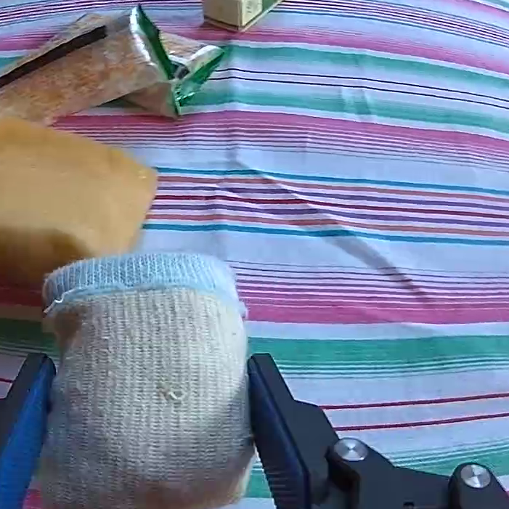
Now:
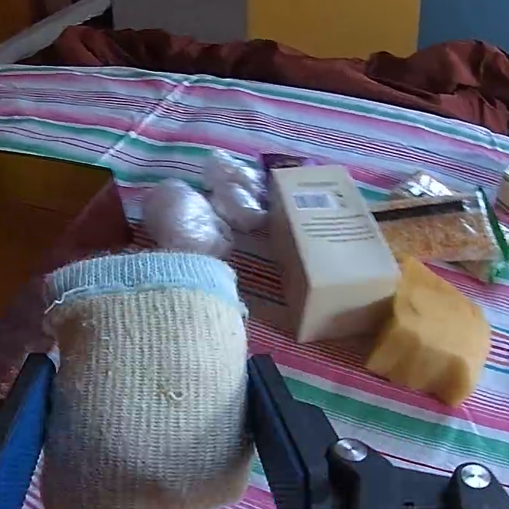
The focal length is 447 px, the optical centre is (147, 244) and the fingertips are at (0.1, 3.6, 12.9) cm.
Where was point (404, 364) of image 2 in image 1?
out of view
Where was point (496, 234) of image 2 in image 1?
[153, 51]
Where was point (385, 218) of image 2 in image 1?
[9, 80]
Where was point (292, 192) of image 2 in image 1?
out of view
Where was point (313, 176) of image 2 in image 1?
out of view
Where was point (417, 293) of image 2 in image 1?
out of view
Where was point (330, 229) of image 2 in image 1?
out of view
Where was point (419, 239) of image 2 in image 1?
[43, 91]
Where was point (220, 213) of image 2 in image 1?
out of view
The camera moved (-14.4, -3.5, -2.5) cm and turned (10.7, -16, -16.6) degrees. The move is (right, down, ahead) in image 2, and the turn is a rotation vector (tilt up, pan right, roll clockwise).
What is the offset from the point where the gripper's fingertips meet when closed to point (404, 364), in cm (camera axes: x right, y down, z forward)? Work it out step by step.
In image 1: out of view, so can't triangulate
Estimated depth ≈ 19.3 cm
Right of the camera ≈ 13.0 cm
Down from the camera ≈ 6.1 cm
From the fingertips = (right, down, depth) - fingertips = (13.0, 6.1, 19.3) - (0.1, 3.6, 12.9) = (12.9, 2.5, 6.4) cm
Between the fingers? no
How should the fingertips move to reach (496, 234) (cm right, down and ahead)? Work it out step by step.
In image 1: (153, 51)
Lens distortion: too large to triangulate
Estimated depth ≈ 22.0 cm
Right of the camera ≈ 22.2 cm
Down from the camera ≈ -0.6 cm
From the fingertips = (right, down, depth) - fingertips = (22.2, -0.6, 22.0) - (0.1, 3.6, 12.9) = (22.1, -4.2, 9.1) cm
Between the fingers? no
